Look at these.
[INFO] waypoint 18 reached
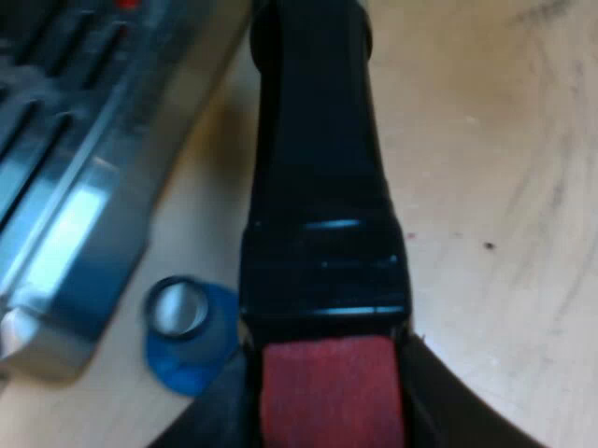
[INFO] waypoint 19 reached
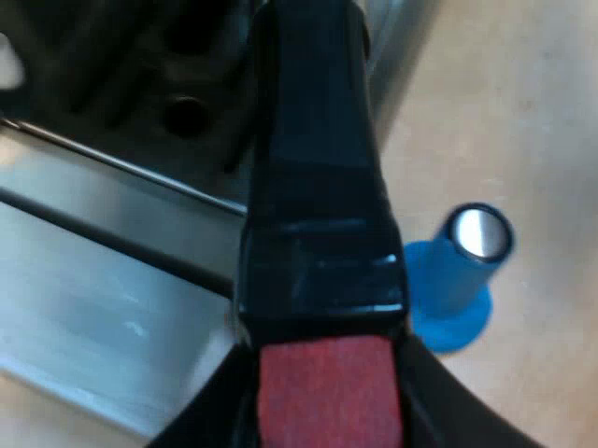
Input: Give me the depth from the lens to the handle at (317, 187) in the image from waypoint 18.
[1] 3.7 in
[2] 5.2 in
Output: 1
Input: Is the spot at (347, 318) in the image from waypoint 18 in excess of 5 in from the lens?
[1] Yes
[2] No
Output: 2
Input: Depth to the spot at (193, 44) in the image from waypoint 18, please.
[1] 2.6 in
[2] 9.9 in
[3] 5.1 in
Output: 2
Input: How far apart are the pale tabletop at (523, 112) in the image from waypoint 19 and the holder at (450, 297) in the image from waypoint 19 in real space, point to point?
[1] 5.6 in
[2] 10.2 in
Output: 1
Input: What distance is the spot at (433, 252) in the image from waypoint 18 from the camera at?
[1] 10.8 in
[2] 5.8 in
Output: 1
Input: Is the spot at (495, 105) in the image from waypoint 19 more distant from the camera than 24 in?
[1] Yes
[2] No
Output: 2
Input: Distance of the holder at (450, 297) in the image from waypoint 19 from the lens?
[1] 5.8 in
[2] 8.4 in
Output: 2
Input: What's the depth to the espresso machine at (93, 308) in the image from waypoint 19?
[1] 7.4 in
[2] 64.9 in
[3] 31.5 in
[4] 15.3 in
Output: 1
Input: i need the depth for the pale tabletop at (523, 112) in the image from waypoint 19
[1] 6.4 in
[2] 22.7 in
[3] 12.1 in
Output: 3
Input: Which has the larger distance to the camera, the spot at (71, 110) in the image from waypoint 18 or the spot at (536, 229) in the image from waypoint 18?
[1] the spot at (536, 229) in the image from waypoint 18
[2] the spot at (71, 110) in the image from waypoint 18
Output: 1
